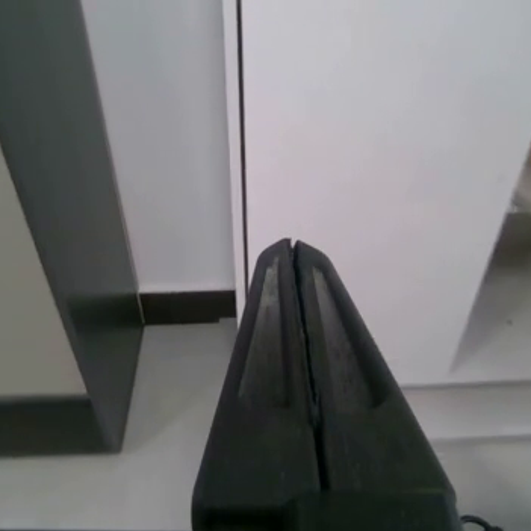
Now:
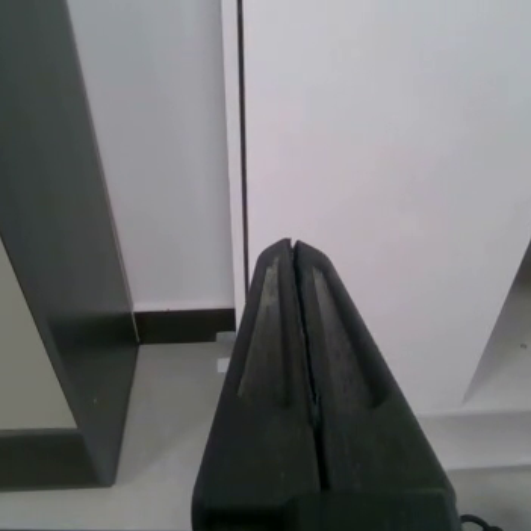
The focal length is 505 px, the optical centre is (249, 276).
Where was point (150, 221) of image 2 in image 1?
[156, 205]
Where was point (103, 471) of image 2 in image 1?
[111, 438]
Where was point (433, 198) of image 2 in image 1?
[416, 171]
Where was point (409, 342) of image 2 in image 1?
[397, 311]
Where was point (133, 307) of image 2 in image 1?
[139, 289]
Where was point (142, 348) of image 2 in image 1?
[147, 329]
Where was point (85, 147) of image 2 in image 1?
[96, 131]
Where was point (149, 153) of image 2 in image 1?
[155, 139]
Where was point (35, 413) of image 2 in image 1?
[49, 379]
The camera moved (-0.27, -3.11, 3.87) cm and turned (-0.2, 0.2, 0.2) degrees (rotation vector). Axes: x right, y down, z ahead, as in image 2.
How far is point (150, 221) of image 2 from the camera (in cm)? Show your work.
Same point in image 1: (156, 205)
Lens distortion: small
Without the rotation = (156, 205) rotated by (0.2, -0.2, -0.2) degrees = (154, 203)
Shift in y = 203 - 221 = -18 px
Pixels from centre = 203 - 276 = -73 px
Depth = (focal length * move down - pixels from centre * move ahead) / shift = (505 * (-3.11) - (-73) * 3.87) / (-18) = (-1570.55 - (-282.51)) / (-18) = -1288.04 / (-18) = 71.6 cm
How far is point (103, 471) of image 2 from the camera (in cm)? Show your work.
Same point in image 1: (111, 438)
Lens distortion: small
Without the rotation = (111, 438) rotated by (0.2, -0.2, -0.2) degrees = (110, 437)
Shift in y = 437 - 471 = -34 px
Pixels from centre = 437 - 276 = 161 px
Depth = (focal length * move down - pixels from centre * move ahead) / shift = (505 * (-3.11) - 161 * 3.87) / (-34) = (-1570.55 - 623.07) / (-34) = -2193.62 / (-34) = 64.5 cm
